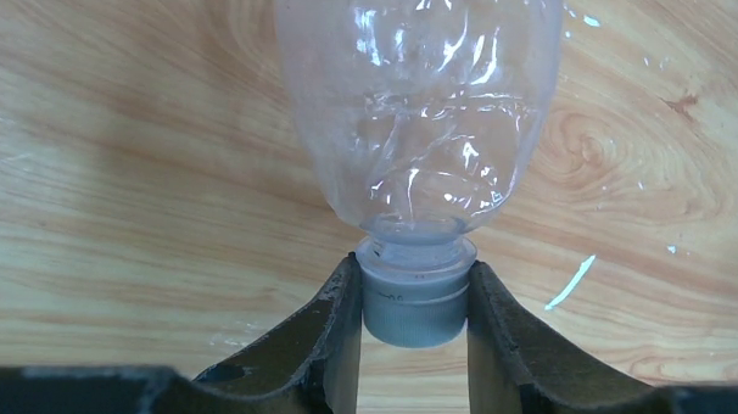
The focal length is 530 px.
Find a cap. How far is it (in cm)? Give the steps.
Location: (414, 277)
Endpoints: (416, 246), (416, 347)
Size in the image = 347 − 246 = 101 px
Actual size ≈ 2.7 cm
Depth = focal length × actual size / size in the image = 530 × 2.7 / 101 = 14.2 cm
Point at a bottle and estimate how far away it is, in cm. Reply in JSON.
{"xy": [421, 0], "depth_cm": 11.2}
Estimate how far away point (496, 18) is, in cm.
11.6
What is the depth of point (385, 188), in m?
0.124
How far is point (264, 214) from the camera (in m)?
0.150
